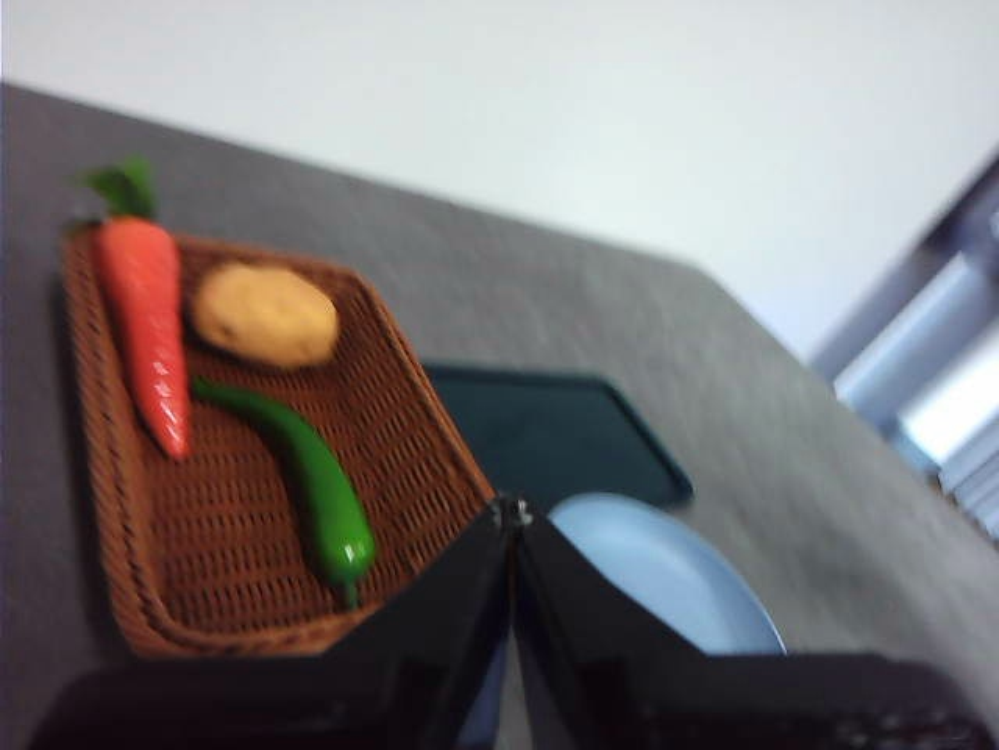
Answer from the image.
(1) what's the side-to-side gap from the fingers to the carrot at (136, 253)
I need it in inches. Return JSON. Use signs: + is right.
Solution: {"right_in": -8.3}
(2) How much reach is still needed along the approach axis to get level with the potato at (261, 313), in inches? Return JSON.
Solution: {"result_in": 12.2}
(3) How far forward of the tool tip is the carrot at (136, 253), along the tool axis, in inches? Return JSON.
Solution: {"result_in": 11.2}
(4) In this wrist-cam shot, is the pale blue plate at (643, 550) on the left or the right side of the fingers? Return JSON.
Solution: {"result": "right"}
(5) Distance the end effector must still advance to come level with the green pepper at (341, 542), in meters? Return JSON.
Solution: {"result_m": 0.189}
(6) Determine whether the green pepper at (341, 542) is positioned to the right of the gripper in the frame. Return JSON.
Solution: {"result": false}
